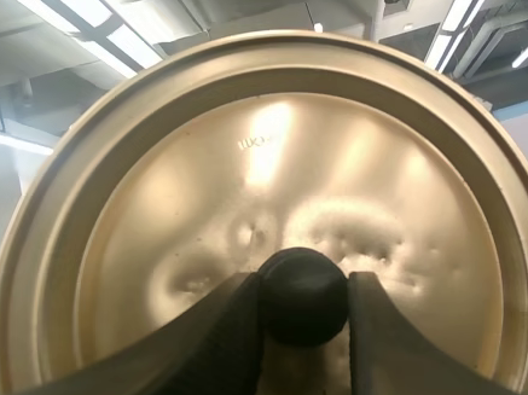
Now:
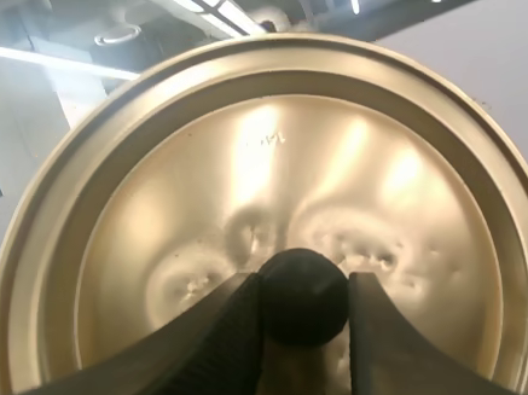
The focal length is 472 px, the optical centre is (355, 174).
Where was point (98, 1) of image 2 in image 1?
[80, 92]
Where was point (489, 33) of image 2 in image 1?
hidden
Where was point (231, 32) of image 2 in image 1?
hidden
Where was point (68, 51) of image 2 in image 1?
[39, 135]
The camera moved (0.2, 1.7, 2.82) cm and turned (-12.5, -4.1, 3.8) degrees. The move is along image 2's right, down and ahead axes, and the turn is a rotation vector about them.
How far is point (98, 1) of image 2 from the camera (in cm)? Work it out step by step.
Same point in image 1: (80, 92)
Lens distortion: small
With the camera's turn undone = (80, 92) rotated by (12.5, 4.1, -3.8) degrees = (101, 4)
Shift in x = 101 - 98 = 3 px, too small to triangulate
Estimated depth ≈ 308.5 cm
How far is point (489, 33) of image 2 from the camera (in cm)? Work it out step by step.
Same point in image 1: hidden, so can't triangulate
Estimated depth ≈ 48.1 cm
